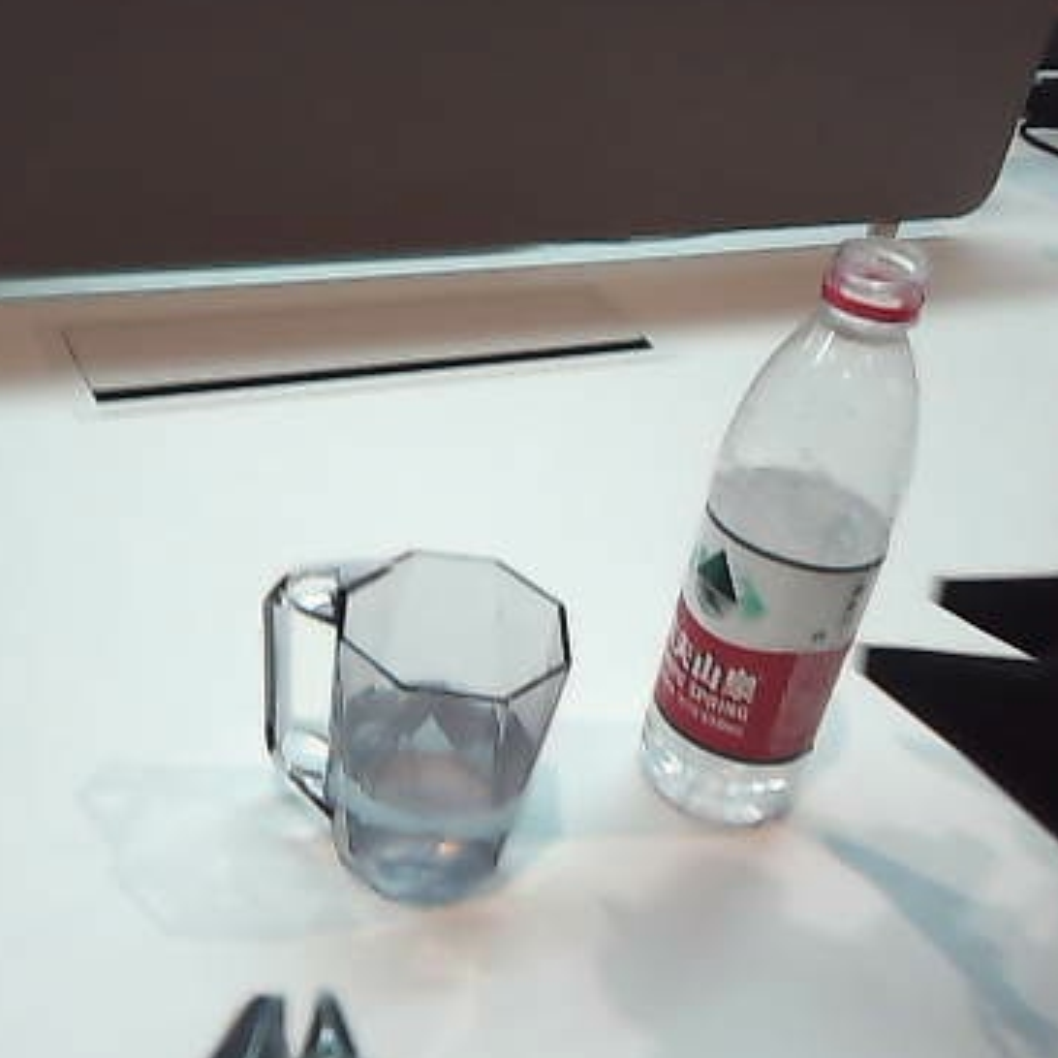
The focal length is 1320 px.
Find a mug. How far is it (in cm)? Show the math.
Position in the image: (451, 649)
Opposite edges: (417, 553), (417, 902)
Size in pixels = 902 − 553 = 349 px
True size ≈ 12.3 cm
Distance from the camera = focal length × true size ÷ size in pixels = 1320 × 12.3 ÷ 349 = 46.5 cm
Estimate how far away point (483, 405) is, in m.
0.804
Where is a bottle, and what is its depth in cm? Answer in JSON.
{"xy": [815, 457], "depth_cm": 44.7}
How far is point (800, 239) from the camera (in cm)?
111.7
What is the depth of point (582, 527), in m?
0.699
